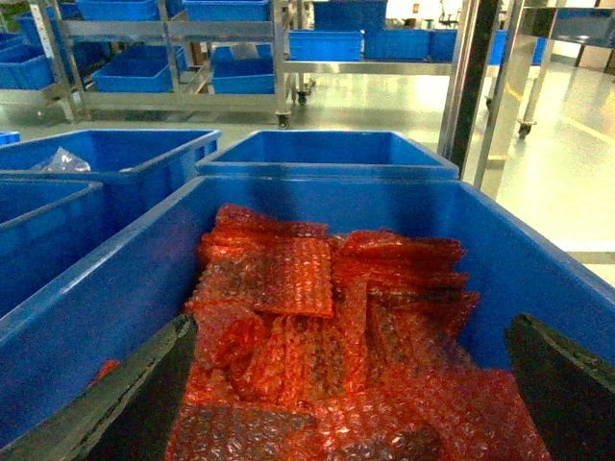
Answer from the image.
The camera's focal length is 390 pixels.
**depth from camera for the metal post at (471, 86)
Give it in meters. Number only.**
0.692

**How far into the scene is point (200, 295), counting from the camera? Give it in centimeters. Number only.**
38.0

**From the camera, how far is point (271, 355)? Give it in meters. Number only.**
0.296

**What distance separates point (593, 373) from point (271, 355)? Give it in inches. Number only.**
9.6

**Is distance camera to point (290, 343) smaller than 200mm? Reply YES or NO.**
NO

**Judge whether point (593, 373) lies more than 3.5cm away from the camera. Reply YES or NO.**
YES

